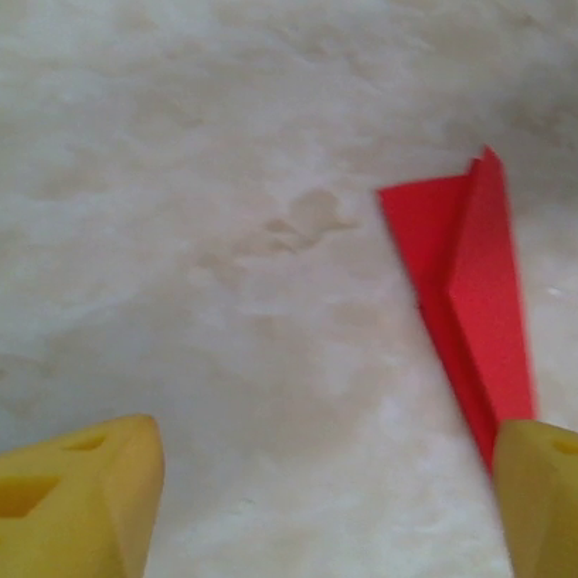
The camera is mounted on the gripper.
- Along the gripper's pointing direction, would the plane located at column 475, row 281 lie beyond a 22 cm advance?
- Nope
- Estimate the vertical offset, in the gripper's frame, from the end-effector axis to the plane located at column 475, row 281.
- Down by 5.7 cm
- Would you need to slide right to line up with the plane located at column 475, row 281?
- Yep
